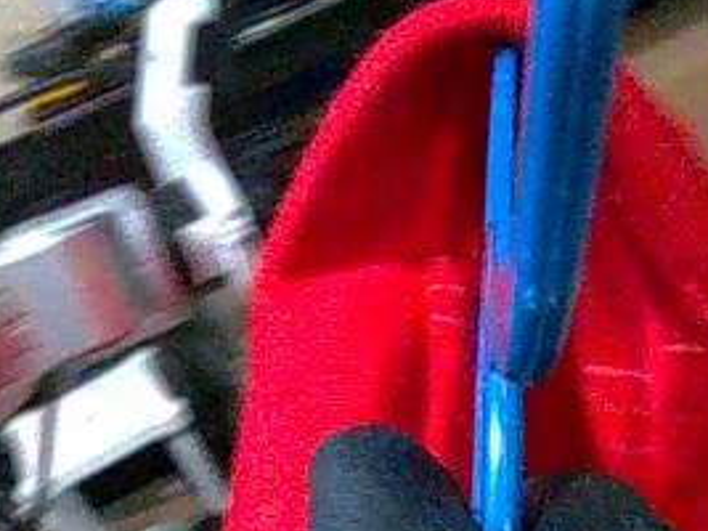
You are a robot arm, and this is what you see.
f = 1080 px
<question>Between the spot at pixel (377, 258) and the spot at pixel (165, 131), what's the distance? (in cm) Roughly is fine.</question>
<answer>about 27 cm</answer>
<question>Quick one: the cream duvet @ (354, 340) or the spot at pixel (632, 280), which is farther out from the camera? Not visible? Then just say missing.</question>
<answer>missing</answer>
<question>Taking depth into account, what's the distance between the blue bar @ (574, 70) and the spot at pixel (444, 484)? (in cm) Roughly is fine. Not visible? Then just say missing.</question>
<answer>about 3 cm</answer>
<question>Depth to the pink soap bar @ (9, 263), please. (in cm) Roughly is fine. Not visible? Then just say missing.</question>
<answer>missing</answer>
